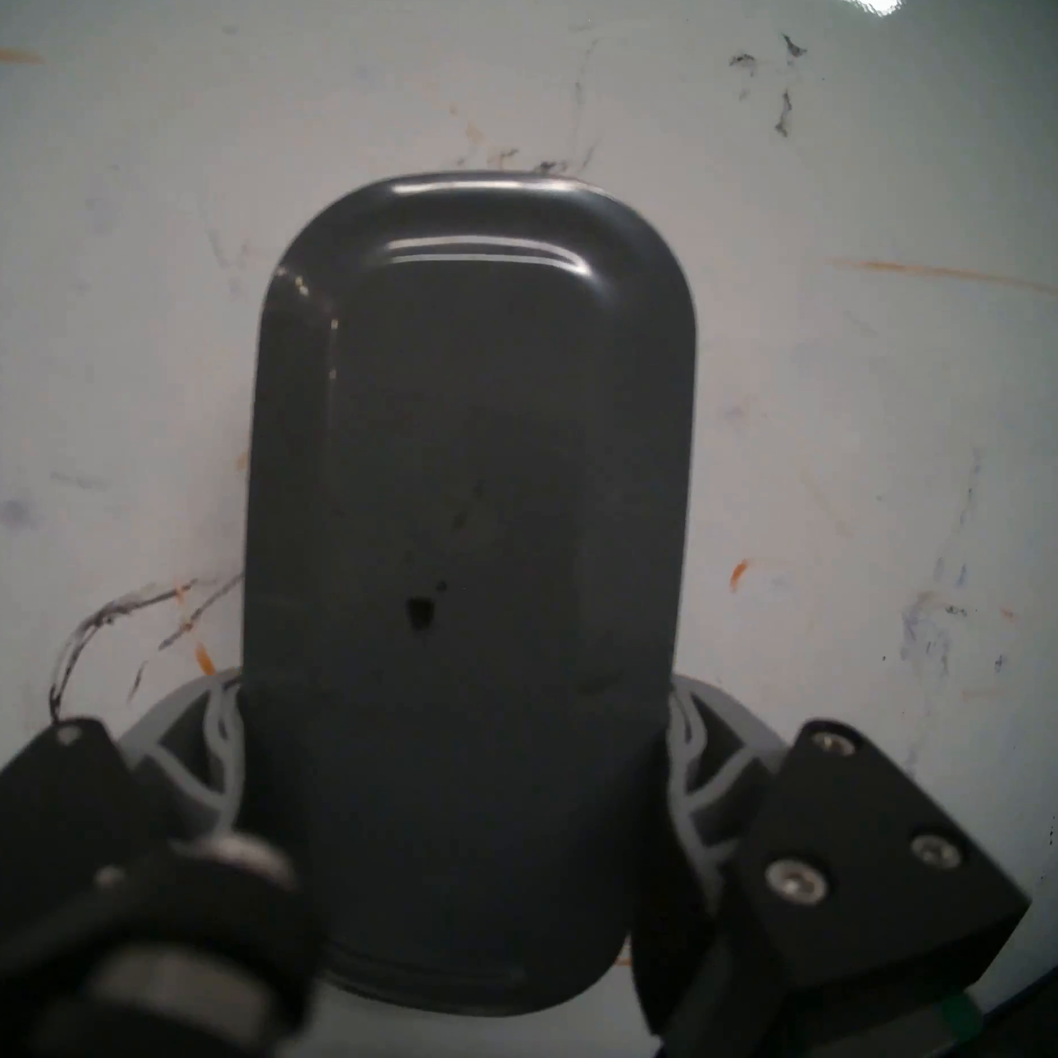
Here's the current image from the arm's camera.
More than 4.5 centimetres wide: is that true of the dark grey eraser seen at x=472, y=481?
Yes
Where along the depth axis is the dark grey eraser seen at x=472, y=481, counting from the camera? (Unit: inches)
3.3 inches
